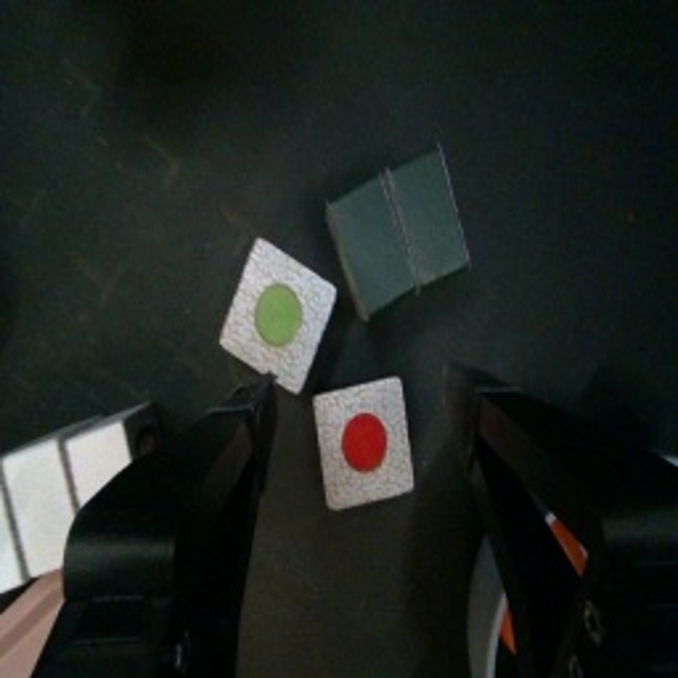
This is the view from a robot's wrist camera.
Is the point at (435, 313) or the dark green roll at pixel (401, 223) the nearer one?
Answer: dark green roll at pixel (401, 223)
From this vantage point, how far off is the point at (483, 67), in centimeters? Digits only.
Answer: 18.5
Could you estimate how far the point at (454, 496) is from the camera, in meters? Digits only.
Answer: 0.187
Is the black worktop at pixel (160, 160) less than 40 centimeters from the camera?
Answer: Yes
